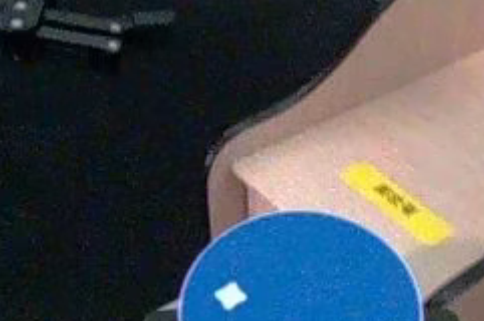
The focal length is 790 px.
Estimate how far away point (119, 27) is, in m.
0.352
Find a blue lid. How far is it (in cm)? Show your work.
Pixel: (302, 317)
Endpoints: (179, 316), (422, 316)
Size in the image = 422 - 179 = 243 px
Physical size ~ 4.6 cm
Depth = focal length * physical size / size in the image = 790 * 4.6 / 243 = 15.0 cm
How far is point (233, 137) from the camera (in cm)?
31.5
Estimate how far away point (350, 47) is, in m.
0.334
